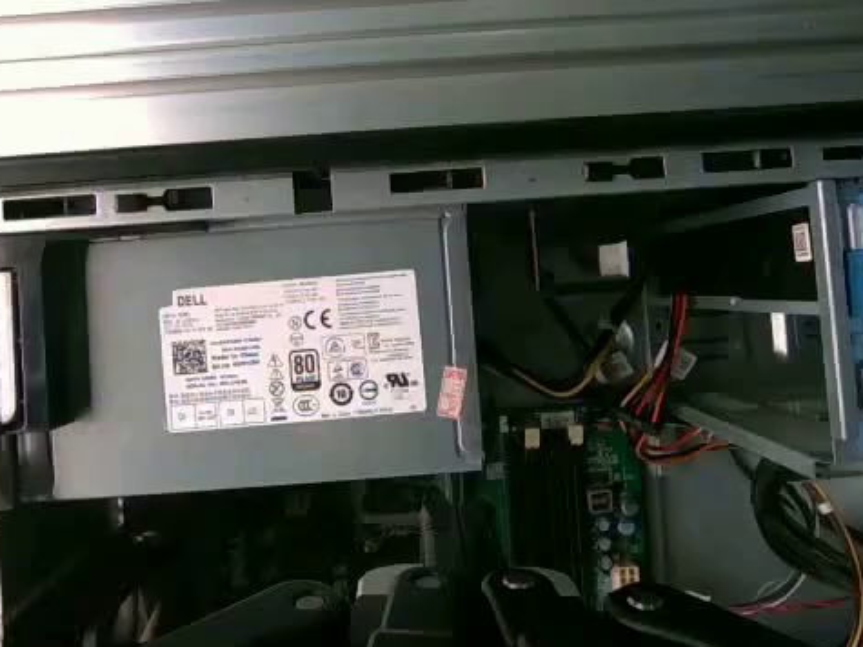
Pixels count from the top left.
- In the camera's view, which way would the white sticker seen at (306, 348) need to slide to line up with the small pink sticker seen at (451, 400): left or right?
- right
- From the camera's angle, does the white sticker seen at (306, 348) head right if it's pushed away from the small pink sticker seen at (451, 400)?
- no
